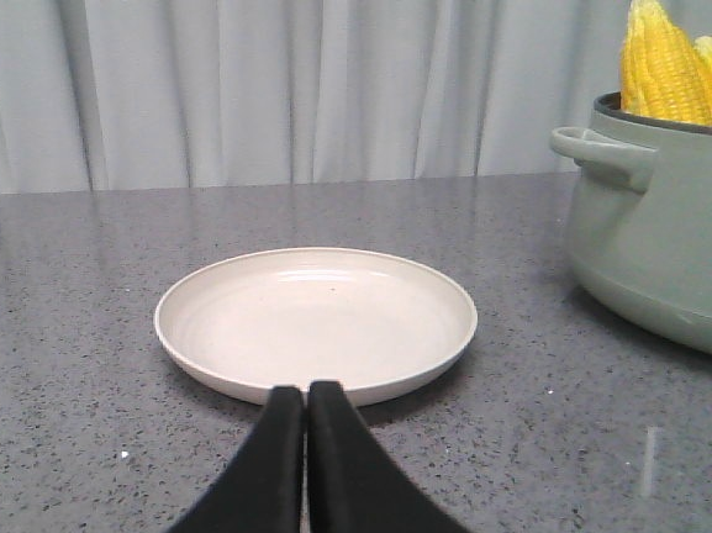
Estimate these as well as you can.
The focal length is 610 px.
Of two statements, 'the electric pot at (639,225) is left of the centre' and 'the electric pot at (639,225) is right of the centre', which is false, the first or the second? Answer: The first
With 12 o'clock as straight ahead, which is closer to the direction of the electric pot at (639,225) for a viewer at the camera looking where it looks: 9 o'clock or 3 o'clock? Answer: 3 o'clock
